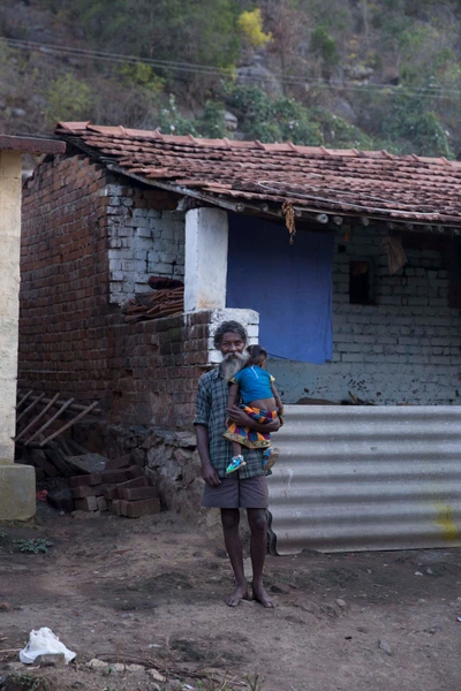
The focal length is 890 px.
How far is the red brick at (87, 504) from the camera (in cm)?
808.6
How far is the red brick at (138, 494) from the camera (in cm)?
784.6
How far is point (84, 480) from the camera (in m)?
8.234
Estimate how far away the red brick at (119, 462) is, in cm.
846.9
